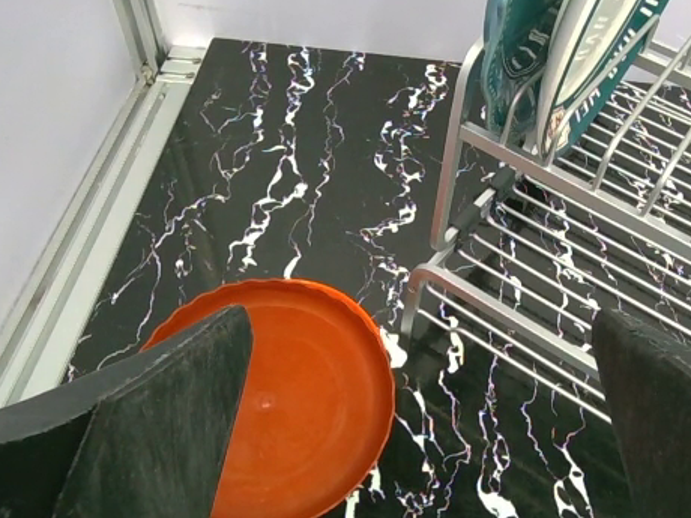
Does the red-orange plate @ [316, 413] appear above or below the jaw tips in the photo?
below
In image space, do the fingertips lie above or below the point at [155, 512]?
above
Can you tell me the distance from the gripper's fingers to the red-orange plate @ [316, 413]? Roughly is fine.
293 mm
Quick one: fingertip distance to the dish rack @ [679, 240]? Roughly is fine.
197 mm
